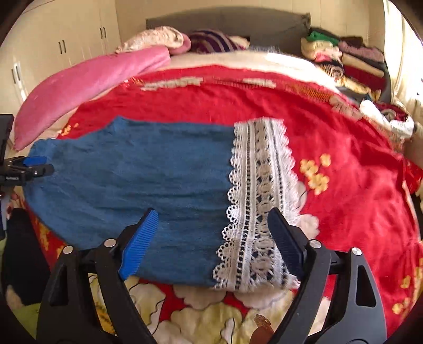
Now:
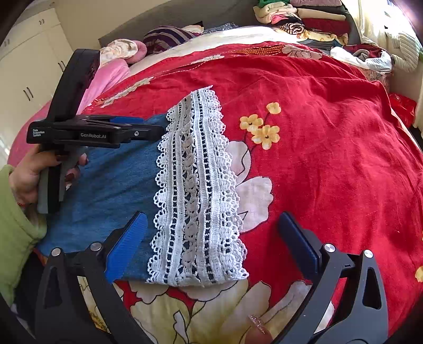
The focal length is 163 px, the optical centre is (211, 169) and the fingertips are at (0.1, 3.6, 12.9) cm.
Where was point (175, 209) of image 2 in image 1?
[246, 227]
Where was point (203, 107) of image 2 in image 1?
[276, 140]
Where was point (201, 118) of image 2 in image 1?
[276, 151]
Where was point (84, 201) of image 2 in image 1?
[125, 189]
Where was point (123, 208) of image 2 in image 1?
[182, 212]
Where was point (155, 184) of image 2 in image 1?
[227, 198]
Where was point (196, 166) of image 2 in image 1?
[272, 195]
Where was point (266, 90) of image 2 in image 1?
[320, 141]
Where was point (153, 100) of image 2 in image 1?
[208, 106]
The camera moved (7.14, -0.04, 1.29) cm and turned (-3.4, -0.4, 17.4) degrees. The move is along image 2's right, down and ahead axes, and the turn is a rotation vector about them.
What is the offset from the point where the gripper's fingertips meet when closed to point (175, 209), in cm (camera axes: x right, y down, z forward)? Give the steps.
In image 1: (246, 227)
Lens distortion: small
With the camera's turn undone = (246, 227) rotated by (3.4, 0.4, -17.4) degrees = (261, 204)
Shift in x = 261 - 175 = 86 px
Pixels from centre = 261 - 211 = 50 px
Depth = (focal length * move right - pixels from centre * move ahead) / shift = (163 * 7.14 - 50 * 1.29) / 86 = (1163.82 - 64.5) / 86 = 1099.32 / 86 = 12.8 cm
Right of the camera ~ -2.9 cm
Down from the camera ~ 3.3 cm
From the fingertips = (right, down, depth) - fingertips = (-2.9, 3.3, 12.8) - (0.1, 3.6, 12.9) = (-3.0, -0.3, -0.1) cm
Between the fingers? maybe
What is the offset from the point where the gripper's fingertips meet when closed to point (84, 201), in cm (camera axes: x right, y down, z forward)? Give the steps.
In image 1: (125, 189)
Lens distortion: too large to triangulate
Estimated depth ~ 15.6 cm
Right of the camera ~ -15.8 cm
Down from the camera ~ 4.0 cm
From the fingertips = (right, down, depth) - fingertips = (-15.8, 4.0, 15.6) - (0.1, 3.6, 12.9) = (-15.9, 0.4, 2.7) cm
Between the fingers? no
